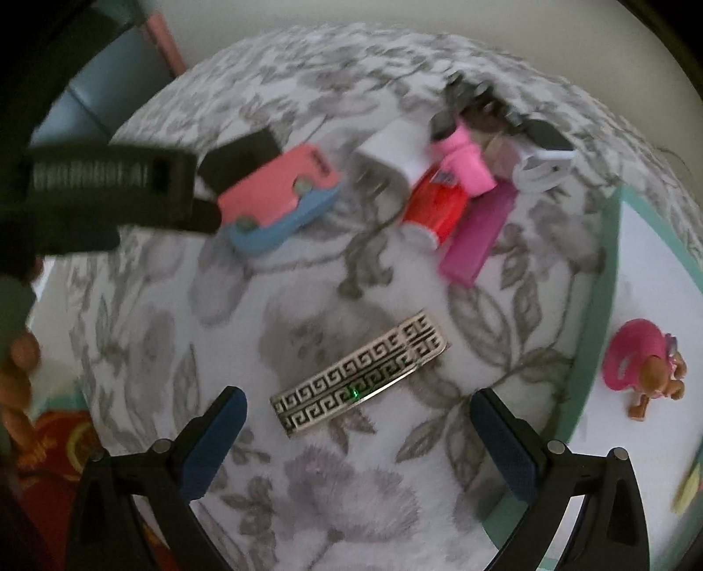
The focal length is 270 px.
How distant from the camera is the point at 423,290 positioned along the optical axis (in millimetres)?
132

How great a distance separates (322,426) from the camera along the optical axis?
4.67 inches

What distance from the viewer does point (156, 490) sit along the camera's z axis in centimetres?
4.3

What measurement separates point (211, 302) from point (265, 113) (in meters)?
0.199

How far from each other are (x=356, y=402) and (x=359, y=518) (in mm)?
62

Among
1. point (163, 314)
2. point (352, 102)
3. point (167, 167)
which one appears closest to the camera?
point (167, 167)

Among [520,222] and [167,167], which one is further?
[520,222]

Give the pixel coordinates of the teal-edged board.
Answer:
(602, 290)

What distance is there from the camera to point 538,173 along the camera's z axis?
0.139m

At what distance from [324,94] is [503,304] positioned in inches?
9.64

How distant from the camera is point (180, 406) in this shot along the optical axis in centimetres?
13.0

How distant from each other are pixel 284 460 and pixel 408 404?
67 mm

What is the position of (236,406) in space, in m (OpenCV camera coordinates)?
(-0.047, 0.038, 0.095)

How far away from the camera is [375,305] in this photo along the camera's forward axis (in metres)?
0.133

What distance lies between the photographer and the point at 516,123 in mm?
90

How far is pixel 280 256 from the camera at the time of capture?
0.149m

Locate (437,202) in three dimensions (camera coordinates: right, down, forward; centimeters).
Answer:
(4.1, -5.4, 12.5)

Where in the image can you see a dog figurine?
[646, 369]

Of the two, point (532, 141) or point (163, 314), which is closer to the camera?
point (532, 141)
